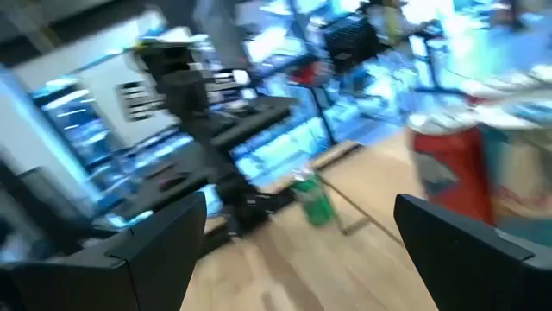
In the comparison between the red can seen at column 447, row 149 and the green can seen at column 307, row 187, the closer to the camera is the red can.
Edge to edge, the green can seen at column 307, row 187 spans 6.0 centimeters.
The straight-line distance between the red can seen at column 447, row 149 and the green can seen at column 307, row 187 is 36.1 centimeters.
